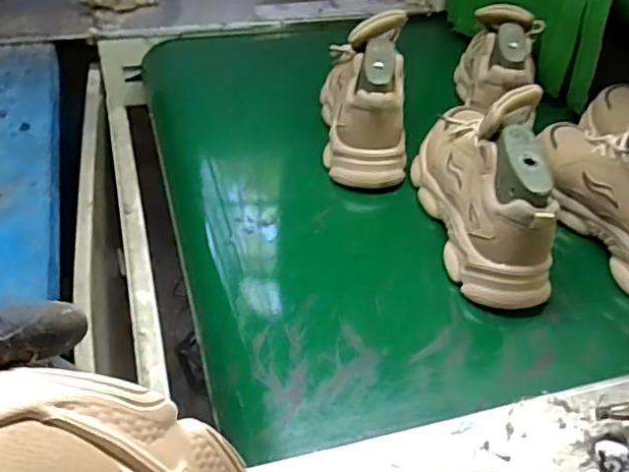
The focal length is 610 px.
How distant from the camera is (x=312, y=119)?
897mm

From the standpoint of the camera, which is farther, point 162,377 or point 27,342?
point 162,377

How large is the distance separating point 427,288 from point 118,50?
2.291 feet

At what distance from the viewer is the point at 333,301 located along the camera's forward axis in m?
0.617

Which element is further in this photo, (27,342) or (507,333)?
(507,333)

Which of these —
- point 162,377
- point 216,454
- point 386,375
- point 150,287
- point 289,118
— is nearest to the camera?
point 216,454

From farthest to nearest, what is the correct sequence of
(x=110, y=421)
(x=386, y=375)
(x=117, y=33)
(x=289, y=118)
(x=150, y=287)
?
(x=117, y=33) > (x=289, y=118) > (x=150, y=287) > (x=386, y=375) > (x=110, y=421)

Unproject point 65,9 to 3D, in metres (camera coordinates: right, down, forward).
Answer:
(-0.433, -0.394, 1.055)

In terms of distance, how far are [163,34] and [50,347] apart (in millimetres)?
940

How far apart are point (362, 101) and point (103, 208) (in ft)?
1.279

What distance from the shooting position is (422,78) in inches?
47.46

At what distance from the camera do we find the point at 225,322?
0.618 metres

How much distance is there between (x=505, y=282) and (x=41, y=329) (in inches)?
19.73

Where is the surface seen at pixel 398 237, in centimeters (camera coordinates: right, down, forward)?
(9.6, 0.2, 70.0)

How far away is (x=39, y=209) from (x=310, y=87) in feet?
1.504

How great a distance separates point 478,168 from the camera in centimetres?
64.2

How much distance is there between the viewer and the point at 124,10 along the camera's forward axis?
3.505 feet

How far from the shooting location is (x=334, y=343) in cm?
57.3

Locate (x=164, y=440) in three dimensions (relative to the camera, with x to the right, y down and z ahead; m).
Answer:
(-0.048, 0.066, 0.195)

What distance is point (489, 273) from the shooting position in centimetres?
61.1

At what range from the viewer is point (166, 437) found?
19.6 cm

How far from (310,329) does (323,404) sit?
8.8 centimetres

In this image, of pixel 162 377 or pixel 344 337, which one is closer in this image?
pixel 344 337
